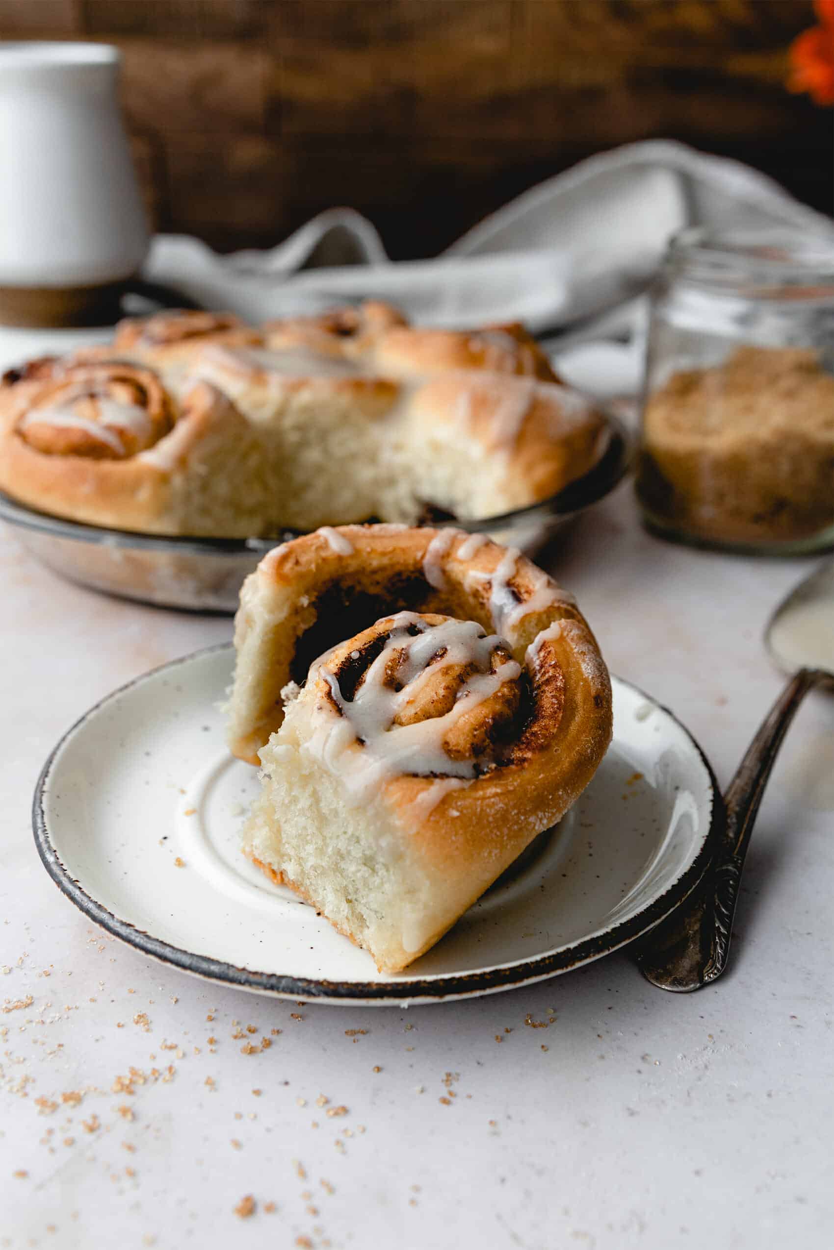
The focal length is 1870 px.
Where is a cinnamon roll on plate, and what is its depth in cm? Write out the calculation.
Location: (409, 724)
Edge pixels: (379, 967), (431, 533)
Size in pixels = √((431 - 379)² + (967 - 533)²) = 437 px
Physical size ≈ 9.5 cm
Depth = focal length · physical size / size in pixels = 1870 · 9.5 / 437 = 40.7 cm
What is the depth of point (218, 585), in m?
0.55
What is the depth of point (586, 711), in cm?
41.2
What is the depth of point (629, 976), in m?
0.40
